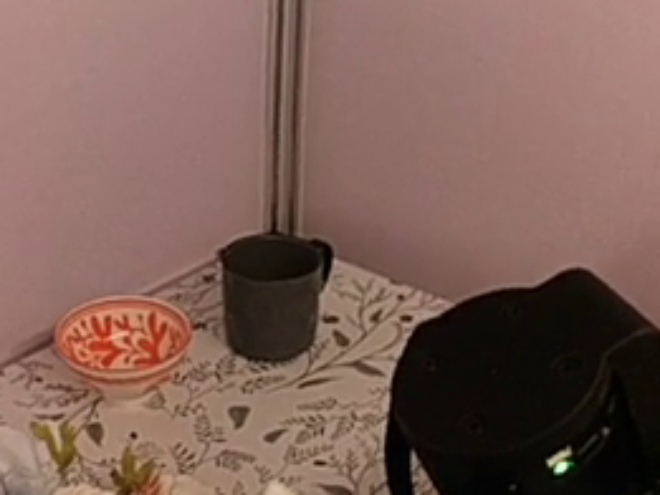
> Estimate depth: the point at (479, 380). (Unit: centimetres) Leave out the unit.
21.7
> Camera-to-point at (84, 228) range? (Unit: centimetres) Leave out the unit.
80.7
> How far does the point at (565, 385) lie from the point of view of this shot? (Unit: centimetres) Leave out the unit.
20.4
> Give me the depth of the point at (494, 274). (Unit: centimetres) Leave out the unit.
89.8
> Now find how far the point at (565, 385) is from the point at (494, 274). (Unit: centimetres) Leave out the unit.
70.3
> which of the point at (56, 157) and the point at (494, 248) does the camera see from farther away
point at (494, 248)
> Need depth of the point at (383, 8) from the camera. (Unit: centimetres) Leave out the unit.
87.6
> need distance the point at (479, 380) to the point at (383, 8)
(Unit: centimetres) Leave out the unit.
71.7
